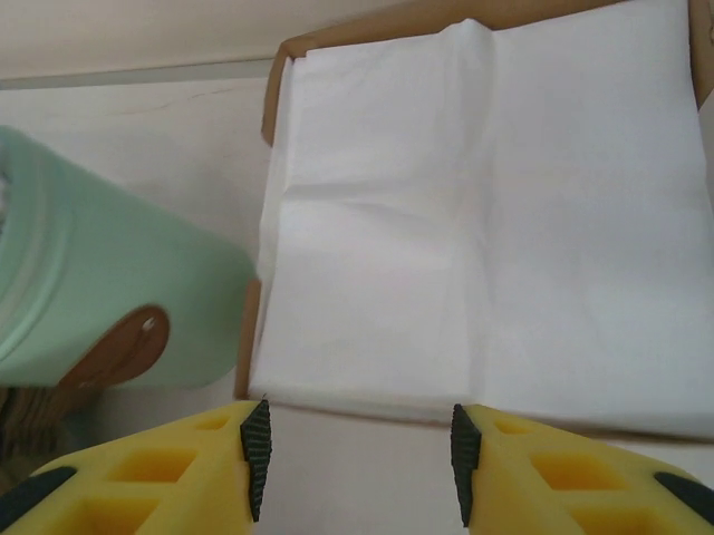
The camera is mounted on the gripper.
side-to-side offset of the napkins at (480, 223) from fingertips
5.5 cm to the right

The napkins at (480, 223): how far in front of the fingers, along the direction the hand points?
about 12.2 cm

